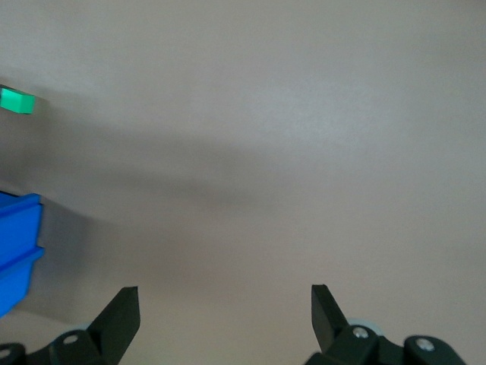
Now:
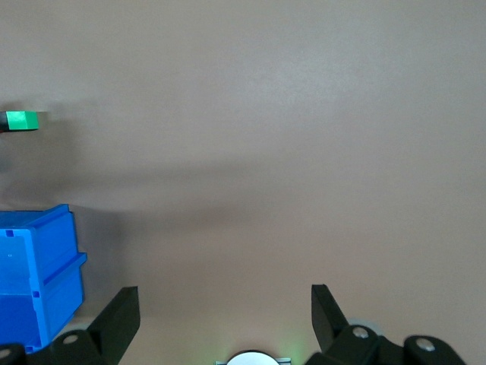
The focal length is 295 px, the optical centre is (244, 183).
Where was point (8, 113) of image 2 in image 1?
[4, 92]
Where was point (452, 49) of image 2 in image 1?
[454, 159]
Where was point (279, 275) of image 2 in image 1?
[231, 322]
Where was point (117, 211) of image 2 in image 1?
[88, 215]
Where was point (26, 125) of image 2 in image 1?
[19, 108]
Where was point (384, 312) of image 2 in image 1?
out of view
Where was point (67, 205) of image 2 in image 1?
[38, 196]
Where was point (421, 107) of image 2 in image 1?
[410, 203]
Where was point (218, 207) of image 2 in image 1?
[190, 241]
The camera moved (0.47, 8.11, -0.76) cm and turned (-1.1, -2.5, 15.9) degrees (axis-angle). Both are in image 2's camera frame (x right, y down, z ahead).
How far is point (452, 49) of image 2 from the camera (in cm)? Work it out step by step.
Match in image 1: (454, 159)
Lens distortion: small
Corrected for the turn = (454, 159) rotated by (1.1, 2.5, -15.9) degrees = (459, 92)
Parallax in y = 92 - 49 = 43 px
Pixels from centre = 92 - 183 = -91 px
Depth = (focal length · move down - pixels from centre · move ahead) / parallax = (295 · 8.11 - (-91) · (-0.76)) / 43 = (2392.45 - 69.16) / 43 = 2323.29 / 43 = 54.0 cm
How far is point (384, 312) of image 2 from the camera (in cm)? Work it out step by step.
Match in image 1: out of view, so can't triangulate
Estimated depth ≈ 66.4 cm
